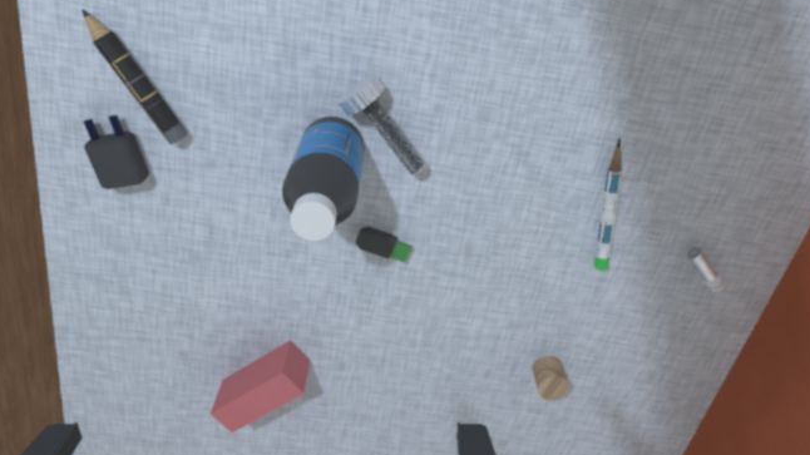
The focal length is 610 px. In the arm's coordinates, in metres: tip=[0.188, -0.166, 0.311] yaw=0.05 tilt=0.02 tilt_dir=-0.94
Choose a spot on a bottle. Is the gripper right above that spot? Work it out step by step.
Bottle: pixel (324, 177)
Where the gripper would land: (362, 54)
Error right in the image ≈ -0.023 m
Error up in the image ≈ -0.061 m
Image right, in the arm's axes = (cos(yaw), sin(yaw)) = (cos(0.05), sin(0.05)) = (0.999, 0.050)
Image up, in the arm's axes = (-sin(yaw), cos(yaw)) = (-0.050, 0.999)
Move = error right × image right + error up × image up = -0.023 × (0.999, 0.050) + (-0.061) × (-0.050, 0.999) = (-0.020, -0.062) m
Target = tip + move = (0.188, -0.166) + (-0.020, -0.062) = (0.168, -0.228) m
Length of the move = √((-0.020)² + (-0.062)²) = 0.065 m
Lined up (within 0.02 m)? 0.065 ≥ 0.02, so no
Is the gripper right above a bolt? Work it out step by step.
Bolt: pixel (380, 118)
Where the gripper would land: (362, 54)
Error right in the image ≈ 0.015 m
Error up in the image ≈ -0.046 m
Image right, in the arm's axes = (cos(yaw), sin(yaw)) = (cos(0.05), sin(0.05)) = (0.999, 0.050)
Image up, in the arm's axes = (-sin(yaw), cos(yaw)) = (-0.050, 0.999)
Move = error right × image right + error up × image up = 0.015 × (0.999, 0.050) + (-0.046) × (-0.050, 0.999) = (0.017, -0.045) m
Target = tip + move = (0.188, -0.166) + (0.017, -0.045) = (0.205, -0.211) m
Length of the move = √(0.017² + (-0.045)²) = 0.048 m
Lined up (within 0.02 m)? 0.048 ≥ 0.02, so no
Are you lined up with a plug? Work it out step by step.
Plug: pixel (383, 243)
Where the gripper would land: (362, 54)
Error right in the image ≈ 0.013 m
Error up in the image ≈ -0.172 m
Image right, in the arm's axes = (cos(yaw), sin(yaw)) = (cos(0.05), sin(0.05)) = (0.999, 0.050)
Image up, in the arm's axes = (-sin(yaw), cos(yaw)) = (-0.050, 0.999)
Move = error right × image right + error up × image up = 0.013 × (0.999, 0.050) + (-0.172) × (-0.050, 0.999) = (0.022, -0.171) m
Target = tip + move = (0.188, -0.166) + (0.022, -0.171) = (0.210, -0.337) m
Length of the move = √(0.022² + (-0.171)²) = 0.172 m
Lined up (within 0.02 m)? 0.172 ≥ 0.02, so no
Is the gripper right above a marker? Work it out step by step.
Marker: pixel (134, 80)
Where the gripper would land: (362, 54)
Error right in the image ≈ -0.182 m
Error up in the image ≈ -0.016 m
Image right, in the arm's axes = (cos(yaw), sin(yaw)) = (cos(0.05), sin(0.05)) = (0.999, 0.050)
Image up, in the arm's axes = (-sin(yaw), cos(yaw)) = (-0.050, 0.999)
Move = error right × image right + error up × image up = -0.182 × (0.999, 0.050) + (-0.016) × (-0.050, 0.999) = (-0.181, -0.025) m
Target = tip + move = (0.188, -0.166) + (-0.181, -0.025) = (0.007, -0.191) m
Length of the move = √((-0.181)² + (-0.025)²) = 0.183 m
Lined up (within 0.02 m)? 0.183 ≥ 0.02, so no
